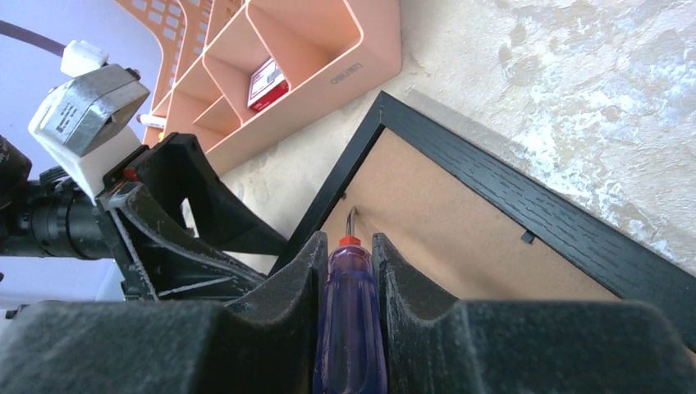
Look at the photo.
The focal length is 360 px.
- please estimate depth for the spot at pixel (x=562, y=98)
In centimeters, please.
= 17.6
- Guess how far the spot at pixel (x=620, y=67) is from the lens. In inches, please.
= 6.3
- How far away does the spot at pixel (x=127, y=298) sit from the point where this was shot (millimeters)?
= 250
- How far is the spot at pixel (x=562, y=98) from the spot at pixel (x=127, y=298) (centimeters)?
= 29.9
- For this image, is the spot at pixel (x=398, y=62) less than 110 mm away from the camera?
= No.
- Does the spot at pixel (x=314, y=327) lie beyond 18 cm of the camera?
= No.
